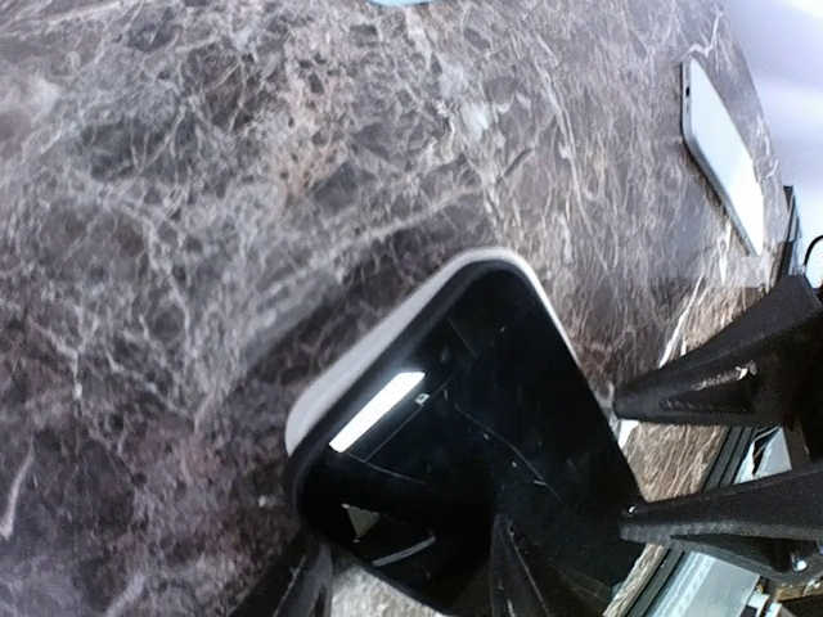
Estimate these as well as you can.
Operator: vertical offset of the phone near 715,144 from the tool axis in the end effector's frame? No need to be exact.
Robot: 9cm up
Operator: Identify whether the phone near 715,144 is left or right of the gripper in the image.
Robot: right
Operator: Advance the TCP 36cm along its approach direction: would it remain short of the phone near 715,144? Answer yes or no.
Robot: no
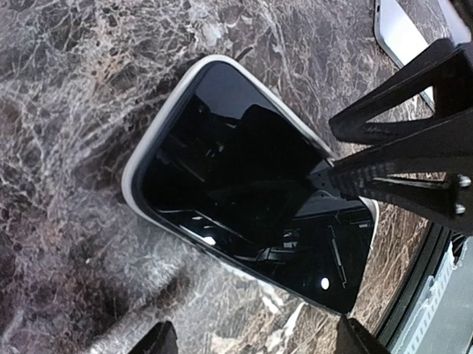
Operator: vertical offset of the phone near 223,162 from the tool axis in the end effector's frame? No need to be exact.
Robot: 4cm up
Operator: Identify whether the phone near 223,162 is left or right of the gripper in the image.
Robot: left
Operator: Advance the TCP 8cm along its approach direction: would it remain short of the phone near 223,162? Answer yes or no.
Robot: no
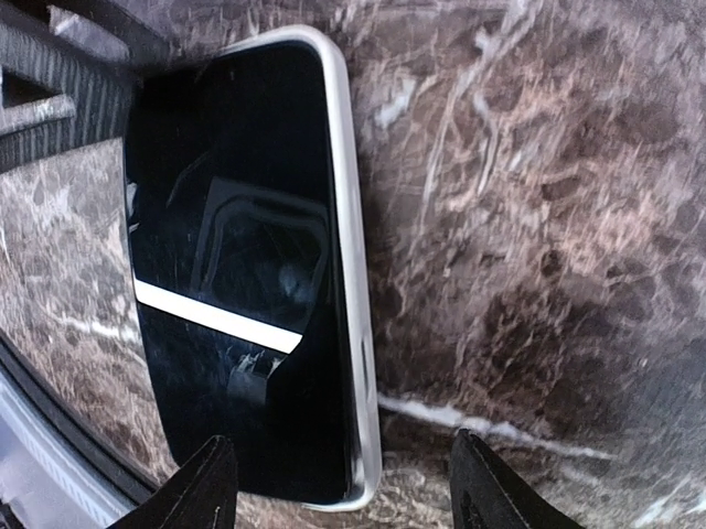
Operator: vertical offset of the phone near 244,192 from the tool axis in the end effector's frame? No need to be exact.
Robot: 6cm up
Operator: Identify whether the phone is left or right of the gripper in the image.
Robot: left
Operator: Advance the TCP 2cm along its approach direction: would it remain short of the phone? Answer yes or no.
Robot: yes
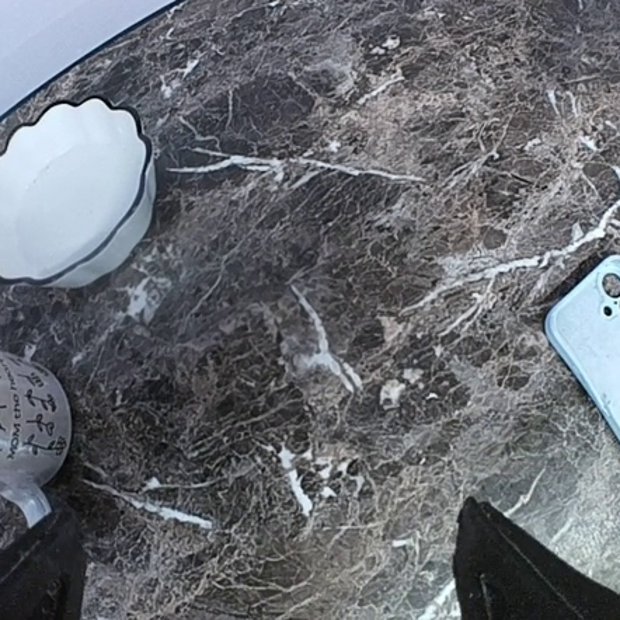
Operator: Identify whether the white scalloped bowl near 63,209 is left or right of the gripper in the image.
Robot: left
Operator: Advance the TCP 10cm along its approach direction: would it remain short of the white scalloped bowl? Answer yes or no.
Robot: yes
